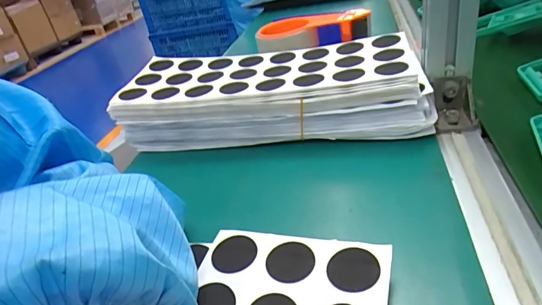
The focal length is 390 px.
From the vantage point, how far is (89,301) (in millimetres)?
156

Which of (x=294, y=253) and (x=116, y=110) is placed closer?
(x=294, y=253)

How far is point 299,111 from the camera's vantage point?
14.12 inches

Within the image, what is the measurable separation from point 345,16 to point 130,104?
344mm

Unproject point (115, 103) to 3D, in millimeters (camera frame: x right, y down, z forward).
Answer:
(-158, -50, 392)

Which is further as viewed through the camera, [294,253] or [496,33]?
[496,33]

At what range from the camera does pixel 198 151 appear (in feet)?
1.304

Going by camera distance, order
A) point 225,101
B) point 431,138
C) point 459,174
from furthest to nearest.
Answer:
point 225,101 → point 431,138 → point 459,174

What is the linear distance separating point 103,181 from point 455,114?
312 millimetres

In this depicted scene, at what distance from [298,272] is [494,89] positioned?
332 mm

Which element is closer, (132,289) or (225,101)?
(132,289)

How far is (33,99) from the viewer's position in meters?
0.279

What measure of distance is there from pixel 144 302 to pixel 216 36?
2.510 m

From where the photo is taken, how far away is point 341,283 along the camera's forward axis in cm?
21.5

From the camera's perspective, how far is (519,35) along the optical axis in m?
0.523

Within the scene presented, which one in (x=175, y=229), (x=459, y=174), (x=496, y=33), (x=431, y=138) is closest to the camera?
(x=175, y=229)

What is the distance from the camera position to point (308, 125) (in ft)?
1.199

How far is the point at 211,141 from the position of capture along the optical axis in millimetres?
394

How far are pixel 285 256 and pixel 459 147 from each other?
0.193 metres

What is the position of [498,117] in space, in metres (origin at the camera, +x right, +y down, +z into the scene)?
(0.225, -0.035, 0.381)

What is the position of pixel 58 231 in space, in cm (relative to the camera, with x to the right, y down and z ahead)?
(-9.2, 3.5, 16.8)

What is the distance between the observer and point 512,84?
17.11 inches

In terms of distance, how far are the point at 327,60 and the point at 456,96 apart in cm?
13.1
